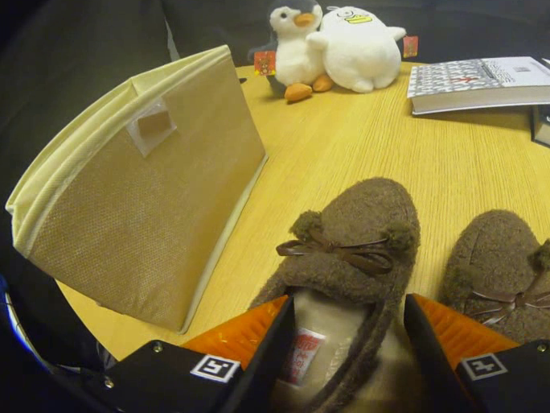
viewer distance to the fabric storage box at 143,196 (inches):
7.0
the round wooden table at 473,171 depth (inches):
9.1
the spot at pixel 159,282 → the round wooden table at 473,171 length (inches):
13.3
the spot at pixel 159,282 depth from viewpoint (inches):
7.6
